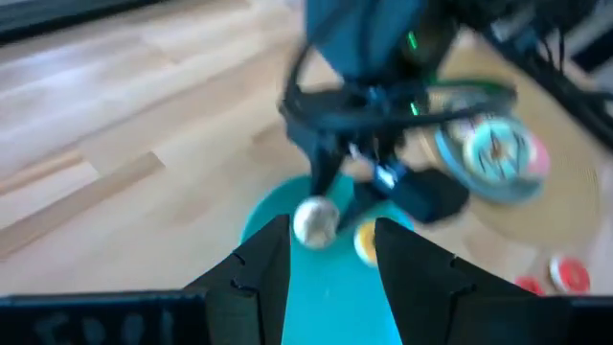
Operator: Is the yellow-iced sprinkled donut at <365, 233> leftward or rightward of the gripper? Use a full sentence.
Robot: Aligning the TCP with the yellow-iced sprinkled donut at <365, 233> requires a shift to the right.
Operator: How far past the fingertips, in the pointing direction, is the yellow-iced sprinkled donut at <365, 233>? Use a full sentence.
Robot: To be level with the yellow-iced sprinkled donut at <365, 233>, the gripper must still advance 19.3 centimeters.
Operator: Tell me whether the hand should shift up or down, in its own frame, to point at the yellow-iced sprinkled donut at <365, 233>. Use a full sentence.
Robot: To aim directly at the yellow-iced sprinkled donut at <365, 233>, the end effector must shift, in its own frame, down.
